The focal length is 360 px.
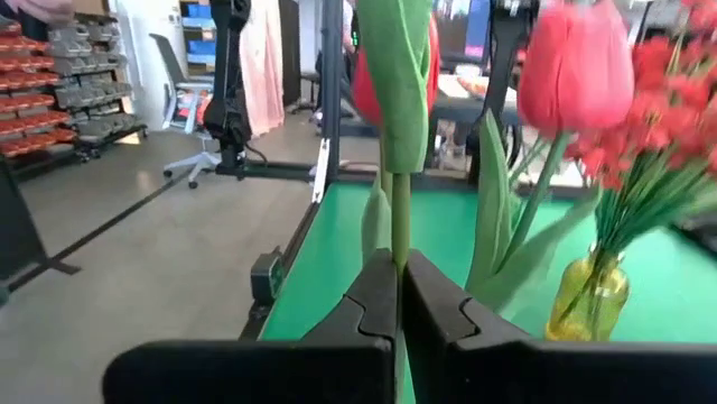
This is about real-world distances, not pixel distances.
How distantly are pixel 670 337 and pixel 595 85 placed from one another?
1.707 feet

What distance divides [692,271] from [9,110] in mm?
4161

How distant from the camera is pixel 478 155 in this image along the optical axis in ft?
2.771

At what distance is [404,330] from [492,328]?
0.034 meters

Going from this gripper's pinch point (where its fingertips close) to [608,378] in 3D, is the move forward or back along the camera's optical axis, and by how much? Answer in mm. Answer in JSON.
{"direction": "back", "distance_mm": 73}

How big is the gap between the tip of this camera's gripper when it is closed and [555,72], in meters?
0.086

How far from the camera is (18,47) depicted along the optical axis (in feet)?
9.664

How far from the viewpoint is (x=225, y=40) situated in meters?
0.764

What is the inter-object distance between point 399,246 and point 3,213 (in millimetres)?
2368

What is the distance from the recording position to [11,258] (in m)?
1.770

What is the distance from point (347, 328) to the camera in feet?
0.205

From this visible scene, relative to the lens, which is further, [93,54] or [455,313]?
[93,54]

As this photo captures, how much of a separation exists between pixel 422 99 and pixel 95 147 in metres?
4.325

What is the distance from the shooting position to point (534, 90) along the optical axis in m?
0.129

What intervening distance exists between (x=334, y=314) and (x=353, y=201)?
0.761m

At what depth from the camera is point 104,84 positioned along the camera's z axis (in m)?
3.700

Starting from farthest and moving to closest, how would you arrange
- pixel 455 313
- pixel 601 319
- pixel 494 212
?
pixel 601 319 → pixel 494 212 → pixel 455 313

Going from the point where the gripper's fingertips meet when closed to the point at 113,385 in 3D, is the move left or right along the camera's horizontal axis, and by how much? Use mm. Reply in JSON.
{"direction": "left", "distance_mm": 36}

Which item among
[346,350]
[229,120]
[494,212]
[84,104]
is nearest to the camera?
[346,350]

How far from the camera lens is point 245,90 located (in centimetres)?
411.6

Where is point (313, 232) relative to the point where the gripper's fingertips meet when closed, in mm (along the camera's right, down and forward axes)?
(-103, 31, 576)

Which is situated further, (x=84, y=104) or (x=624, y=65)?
(x=84, y=104)

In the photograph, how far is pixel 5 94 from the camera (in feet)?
9.482

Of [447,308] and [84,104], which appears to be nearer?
[447,308]

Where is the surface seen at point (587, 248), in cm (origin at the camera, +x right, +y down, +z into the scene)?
(42.4, 7.9, 68.3)

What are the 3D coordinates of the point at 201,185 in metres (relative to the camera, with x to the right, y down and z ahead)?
(-1.363, -0.174, 3.077)

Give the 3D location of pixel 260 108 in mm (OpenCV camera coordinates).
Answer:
(-1251, -1200, 4472)
